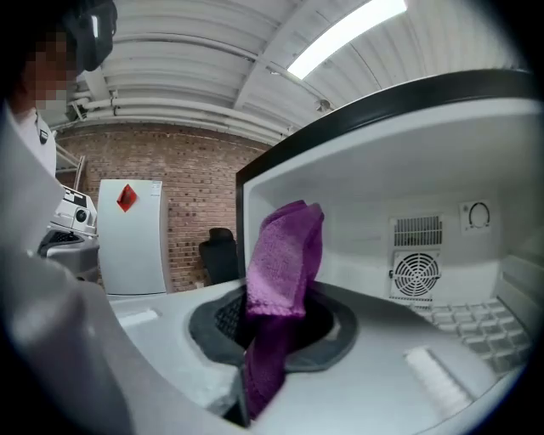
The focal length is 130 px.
Input: quick q: the point at column 254, row 162 under 0.2 m from the cam?
a. Yes
b. No
Output: a.
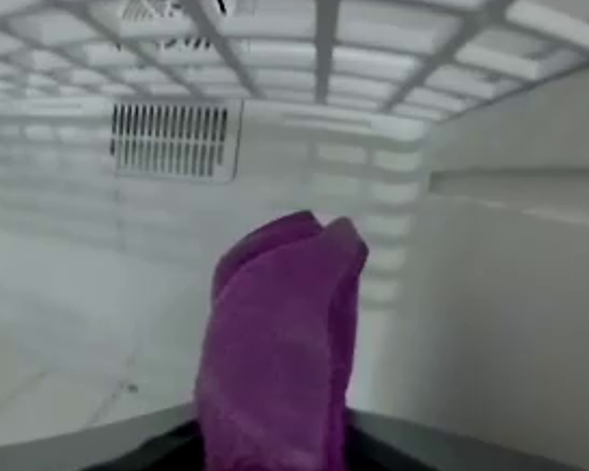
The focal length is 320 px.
Input: quick q: the point at column 303, row 310 under 0.037 m from the cam?
a. Yes
b. No
Output: b.
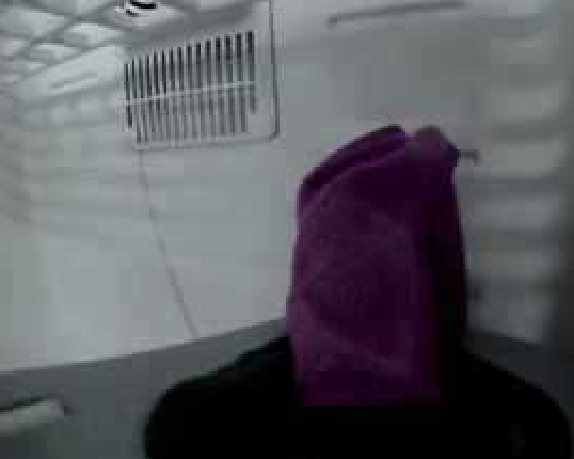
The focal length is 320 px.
Input: quick q: the purple cloth near column 374, row 250 under 0.13 m from the cam?
a. No
b. Yes
Output: b.
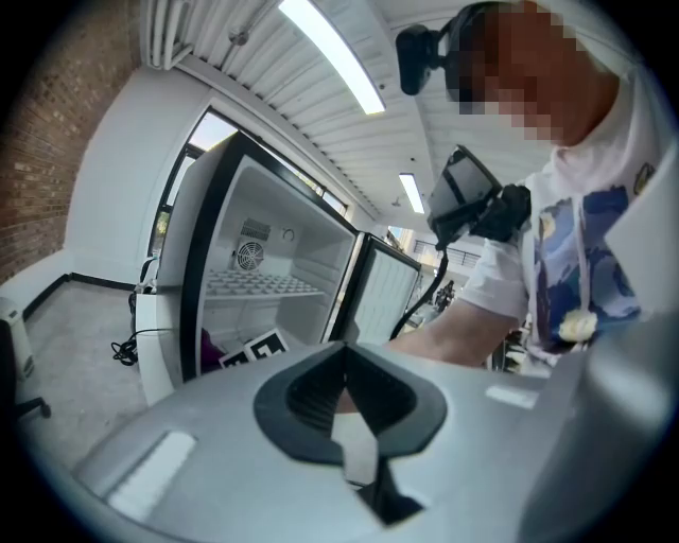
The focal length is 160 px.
Input: quick q: the point at column 273, row 291 under 0.14 m from the cam?
a. No
b. Yes
Output: a.
